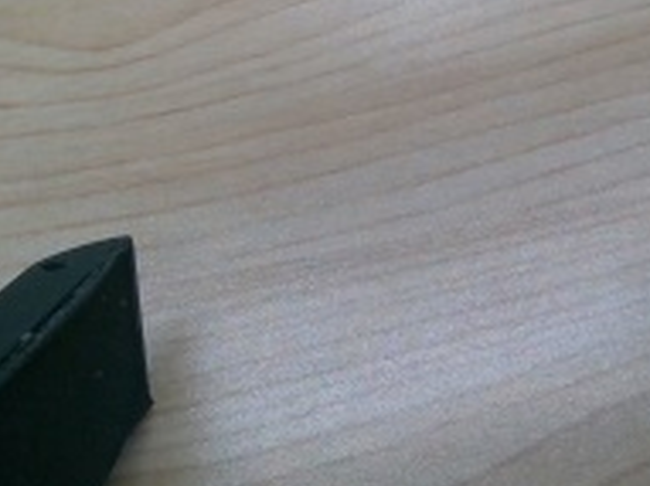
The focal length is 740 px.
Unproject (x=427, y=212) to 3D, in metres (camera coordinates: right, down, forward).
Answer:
(0.016, -0.005, 0.116)

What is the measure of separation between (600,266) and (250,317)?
53 mm

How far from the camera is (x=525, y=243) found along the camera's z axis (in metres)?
0.112

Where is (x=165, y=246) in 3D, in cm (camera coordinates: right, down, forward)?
(-2.4, 0.1, 11.7)

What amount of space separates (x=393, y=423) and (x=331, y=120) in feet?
0.170

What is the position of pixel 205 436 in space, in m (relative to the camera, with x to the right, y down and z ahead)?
(-0.016, 0.027, 0.103)

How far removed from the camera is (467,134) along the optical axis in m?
0.122

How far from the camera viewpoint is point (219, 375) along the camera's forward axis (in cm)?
10.7

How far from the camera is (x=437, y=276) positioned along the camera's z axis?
111 mm

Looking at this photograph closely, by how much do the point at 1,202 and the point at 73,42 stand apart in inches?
1.31

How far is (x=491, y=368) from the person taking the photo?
0.341 feet

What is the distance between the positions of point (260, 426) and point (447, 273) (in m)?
0.035

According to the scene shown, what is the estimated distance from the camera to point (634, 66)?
0.126 meters

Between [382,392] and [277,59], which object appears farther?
[277,59]

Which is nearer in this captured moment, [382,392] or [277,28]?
[382,392]

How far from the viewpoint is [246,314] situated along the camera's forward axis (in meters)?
0.111

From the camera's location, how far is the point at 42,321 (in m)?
0.073

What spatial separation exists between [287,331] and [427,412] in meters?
0.023

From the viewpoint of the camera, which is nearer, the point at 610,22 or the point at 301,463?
the point at 301,463

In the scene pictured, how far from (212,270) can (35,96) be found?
0.156 ft

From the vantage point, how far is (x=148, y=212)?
12.0 cm
